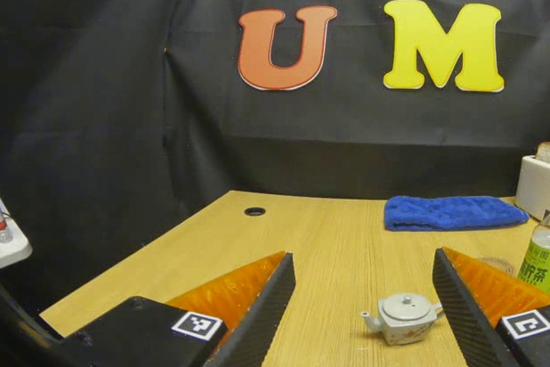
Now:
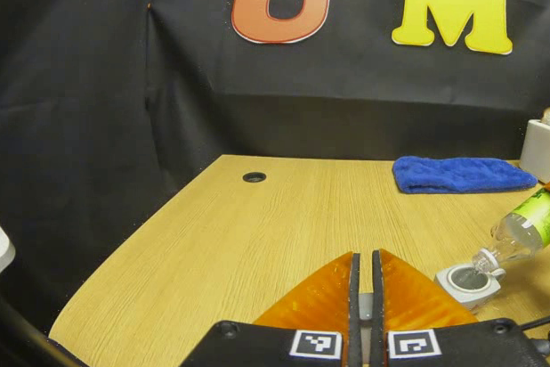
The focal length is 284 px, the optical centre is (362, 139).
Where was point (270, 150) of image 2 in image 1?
[274, 189]
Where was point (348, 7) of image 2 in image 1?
[342, 53]
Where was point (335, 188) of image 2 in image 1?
[326, 224]
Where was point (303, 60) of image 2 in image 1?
[302, 106]
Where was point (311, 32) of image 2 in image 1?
[309, 79]
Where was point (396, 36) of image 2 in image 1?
[388, 81]
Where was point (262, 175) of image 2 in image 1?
[263, 210]
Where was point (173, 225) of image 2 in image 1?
[176, 248]
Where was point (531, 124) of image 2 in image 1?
[525, 160]
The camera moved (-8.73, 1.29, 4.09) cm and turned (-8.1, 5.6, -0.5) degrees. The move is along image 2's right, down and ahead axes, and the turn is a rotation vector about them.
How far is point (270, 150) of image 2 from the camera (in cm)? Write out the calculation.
Match in image 1: (274, 189)
Lens distortion: too large to triangulate
Estimated depth ≈ 73.4 cm
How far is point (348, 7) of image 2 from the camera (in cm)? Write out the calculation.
Match in image 1: (342, 53)
Lens distortion: too large to triangulate
Estimated depth ≈ 66.5 cm
